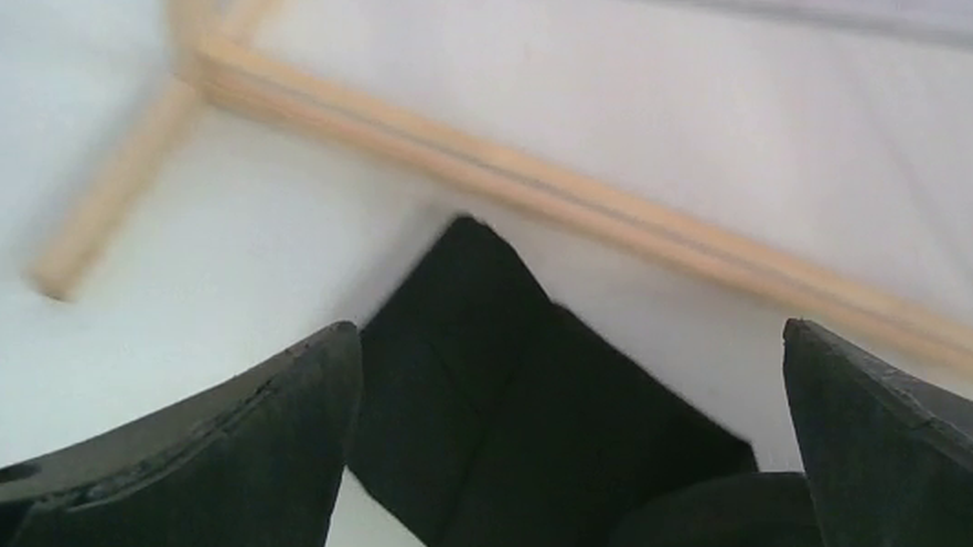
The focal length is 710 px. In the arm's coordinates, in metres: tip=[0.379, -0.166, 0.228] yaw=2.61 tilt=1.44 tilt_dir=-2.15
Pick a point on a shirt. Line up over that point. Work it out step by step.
Shirt: pixel (522, 436)
Where the gripper would land: (417, 530)
Offset right in the image ≈ 0.046 m
Offset up in the image ≈ 0.048 m
Image right, in the arm's axes = (cos(yaw), sin(yaw)) = (cos(2.61), sin(2.61)) = (-0.862, 0.507)
Image up, in the arm's axes = (-sin(yaw), cos(yaw)) = (-0.507, -0.862)
Move = offset right × image right + offset up × image up = 0.046 × (-0.862, 0.507) + 0.048 × (-0.507, -0.862) = (-0.064, -0.018) m
Target = tip + move = (0.379, -0.166) + (-0.064, -0.018) = (0.315, -0.184) m
Distance to move = √((-0.064)² + (-0.018)²) = 0.066 m
Lined up before the move (within 0.02 m)? 0.066 ≥ 0.02, so no
